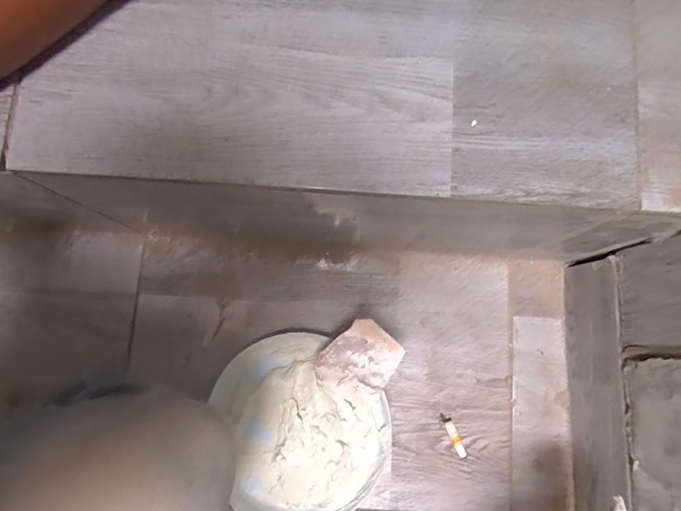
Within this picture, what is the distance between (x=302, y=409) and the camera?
0.409m

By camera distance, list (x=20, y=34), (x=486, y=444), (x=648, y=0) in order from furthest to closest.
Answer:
(x=486, y=444) → (x=648, y=0) → (x=20, y=34)

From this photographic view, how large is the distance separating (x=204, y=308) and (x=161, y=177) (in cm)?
21.5

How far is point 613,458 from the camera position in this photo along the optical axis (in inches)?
14.58

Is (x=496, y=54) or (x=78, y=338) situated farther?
(x=78, y=338)

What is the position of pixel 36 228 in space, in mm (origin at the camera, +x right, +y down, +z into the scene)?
(-324, -29, 443)

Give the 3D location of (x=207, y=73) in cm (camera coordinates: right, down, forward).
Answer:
(-8.7, -11.9, 27.2)

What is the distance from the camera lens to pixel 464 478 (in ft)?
1.389

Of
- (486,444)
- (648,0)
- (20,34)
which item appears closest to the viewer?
(20,34)

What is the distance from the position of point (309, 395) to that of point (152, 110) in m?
0.289

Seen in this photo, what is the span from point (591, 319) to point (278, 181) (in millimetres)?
342

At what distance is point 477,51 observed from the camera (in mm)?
280

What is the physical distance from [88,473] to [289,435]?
20.6 cm

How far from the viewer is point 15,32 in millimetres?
253

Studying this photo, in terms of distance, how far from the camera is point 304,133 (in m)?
0.268

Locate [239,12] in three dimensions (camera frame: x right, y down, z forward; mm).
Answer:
(-69, -165, 283)

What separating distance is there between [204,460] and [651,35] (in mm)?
403

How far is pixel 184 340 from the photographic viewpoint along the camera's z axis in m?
0.440

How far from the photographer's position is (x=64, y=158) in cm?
26.1

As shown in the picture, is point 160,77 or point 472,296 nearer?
point 160,77

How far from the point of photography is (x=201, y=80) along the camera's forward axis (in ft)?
0.892

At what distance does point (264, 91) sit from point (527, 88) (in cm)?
17.4
